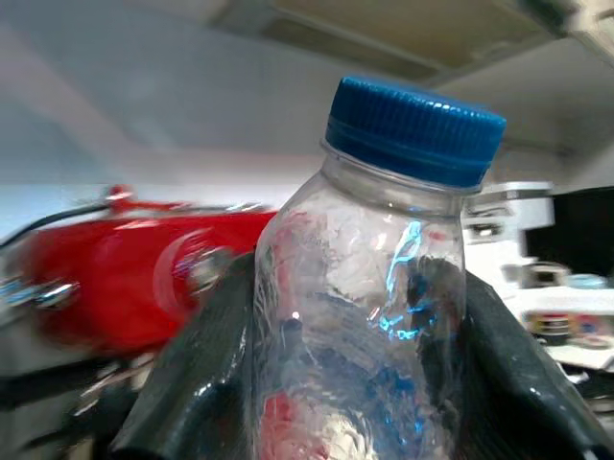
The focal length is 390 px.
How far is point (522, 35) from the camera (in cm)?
69.9
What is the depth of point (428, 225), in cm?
7.0
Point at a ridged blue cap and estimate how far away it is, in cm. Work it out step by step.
Position in the image: (414, 129)
Endpoints: (331, 110), (493, 156)
Span in pixels = sqrt((493 - 331)**2 + (156 - 110)**2) = 168 px
True span ~ 2.8 cm
Depth = focal length * true span / span in pixels = 390 * 2.8 / 168 = 6.5 cm
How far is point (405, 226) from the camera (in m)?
0.070
